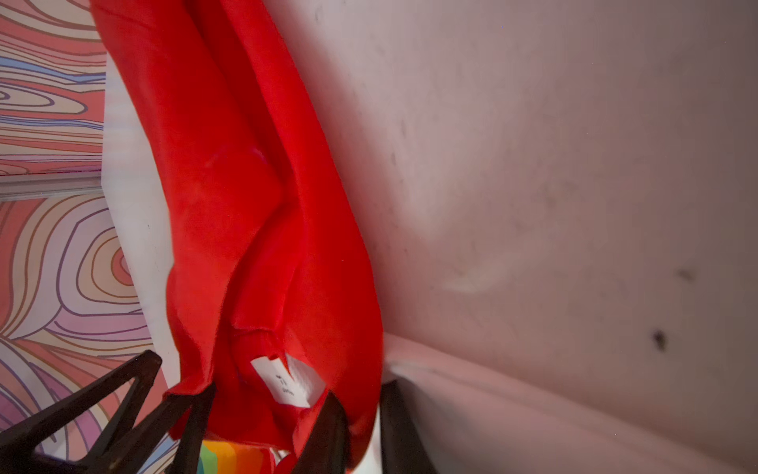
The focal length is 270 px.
Estimate the left/right move needed to align the gripper with the white label at pixel <290, 394>. Measure in m.
0.041 to the left
How deep is the white label at pixel <290, 394> relative to the fingertips, in the gripper's pointing direction, in m?
0.027
